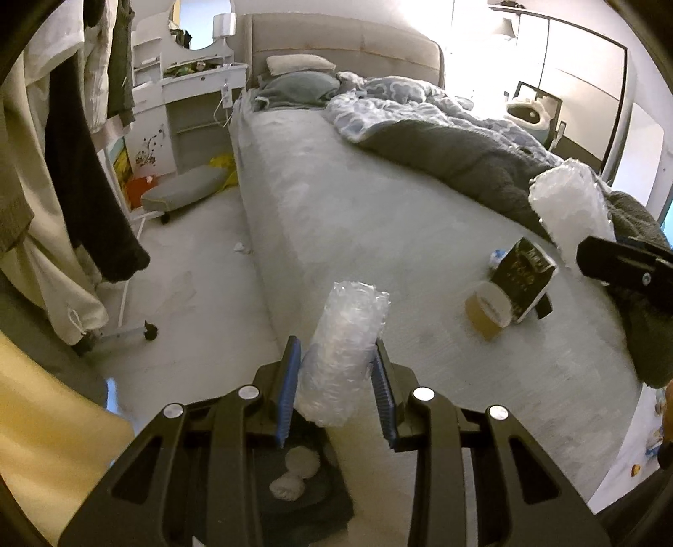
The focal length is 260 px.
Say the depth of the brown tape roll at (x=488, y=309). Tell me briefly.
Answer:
20.1 cm.
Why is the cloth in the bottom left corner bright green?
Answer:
It's yellow, not green.
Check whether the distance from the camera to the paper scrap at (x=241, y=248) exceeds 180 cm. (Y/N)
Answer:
N
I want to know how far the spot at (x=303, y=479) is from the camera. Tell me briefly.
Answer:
Close to 41.0 cm.
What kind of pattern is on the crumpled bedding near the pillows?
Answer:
A grey and white print
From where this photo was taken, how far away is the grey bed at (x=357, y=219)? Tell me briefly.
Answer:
Somewhere near 32.7 cm.
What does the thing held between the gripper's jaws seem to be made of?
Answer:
It seems to be made of clear plastic bubble wrap.
